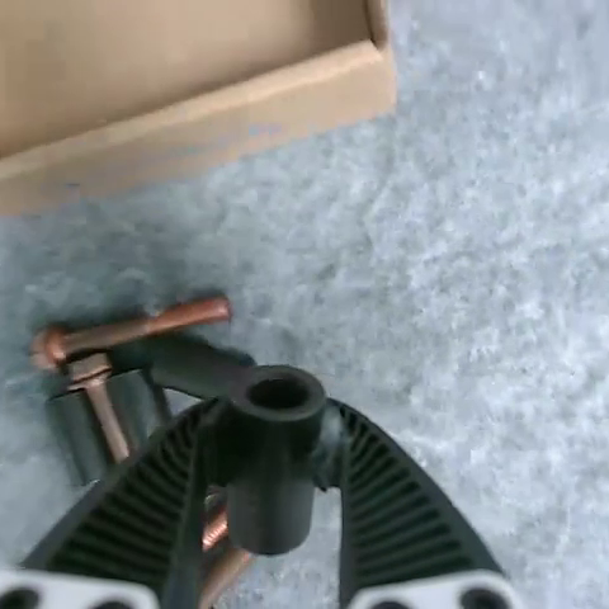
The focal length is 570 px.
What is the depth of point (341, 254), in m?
0.19
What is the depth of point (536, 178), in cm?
17.4
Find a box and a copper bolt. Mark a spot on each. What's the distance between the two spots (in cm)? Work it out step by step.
Box: at (28, 104), depth ≈ 21.1 cm
Copper bolt: at (56, 345), depth ≈ 20.6 cm
Difference in the image plane ≈ 8.9 cm
Depth difference = 21.1 - 20.6 = 0.5 cm
Distance = sqrt(difference in the image plane^2 + depth difference^2) = sqrt(8.9^2 + 0.5^2) = 8.9 cm
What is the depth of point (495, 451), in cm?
18.4
